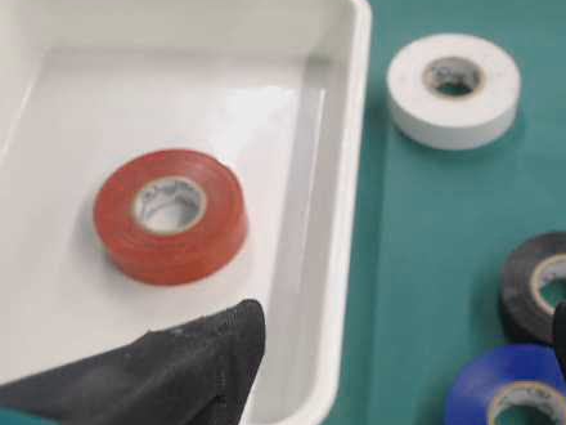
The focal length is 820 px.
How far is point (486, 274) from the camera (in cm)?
42.0
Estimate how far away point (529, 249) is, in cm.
40.6
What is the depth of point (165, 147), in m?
0.460
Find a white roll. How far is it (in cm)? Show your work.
Location: (453, 81)
Edge pixels: (389, 91), (519, 91)
Span in the image = 519 - 389 = 130 px
Physical span ≈ 7.4 cm
Distance from the camera = focal length * physical span / span in the image = 820 * 7.4 / 130 = 46.7 cm
